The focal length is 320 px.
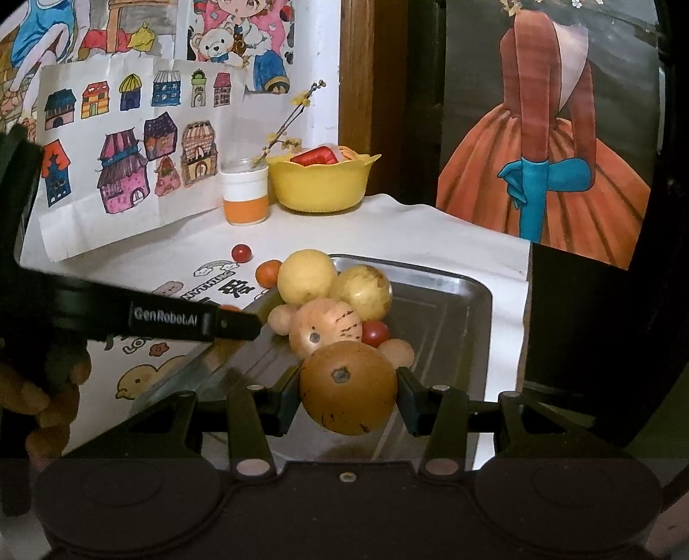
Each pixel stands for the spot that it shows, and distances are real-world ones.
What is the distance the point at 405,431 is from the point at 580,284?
0.815m

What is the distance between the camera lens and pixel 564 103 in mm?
534

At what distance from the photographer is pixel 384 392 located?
4.80 inches

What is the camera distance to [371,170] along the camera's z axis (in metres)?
0.659

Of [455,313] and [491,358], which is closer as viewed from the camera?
[491,358]

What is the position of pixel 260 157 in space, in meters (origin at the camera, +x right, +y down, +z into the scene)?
(-0.139, -0.222, 0.469)

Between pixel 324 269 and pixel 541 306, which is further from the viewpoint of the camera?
pixel 541 306

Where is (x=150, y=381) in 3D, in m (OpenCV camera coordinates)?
(-0.148, 0.064, 0.204)

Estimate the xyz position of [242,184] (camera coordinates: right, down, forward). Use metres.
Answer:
(-0.166, -0.177, 0.468)

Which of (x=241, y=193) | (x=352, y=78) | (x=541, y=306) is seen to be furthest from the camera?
(x=541, y=306)

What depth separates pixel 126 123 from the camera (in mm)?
301

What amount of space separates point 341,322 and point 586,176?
30.25 inches

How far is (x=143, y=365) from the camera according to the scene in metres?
0.218

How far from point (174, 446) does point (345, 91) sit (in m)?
0.705

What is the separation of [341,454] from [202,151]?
47.7 cm

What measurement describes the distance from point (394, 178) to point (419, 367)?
25.65 inches

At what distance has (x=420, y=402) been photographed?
0.100 metres

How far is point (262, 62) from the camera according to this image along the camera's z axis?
46.5 cm

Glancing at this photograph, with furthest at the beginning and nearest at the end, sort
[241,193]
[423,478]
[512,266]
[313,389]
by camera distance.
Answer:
[241,193], [512,266], [313,389], [423,478]

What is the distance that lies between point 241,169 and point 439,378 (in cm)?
42.8

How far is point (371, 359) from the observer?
12.8 centimetres

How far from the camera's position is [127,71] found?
0.267 meters

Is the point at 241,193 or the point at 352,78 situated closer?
the point at 241,193
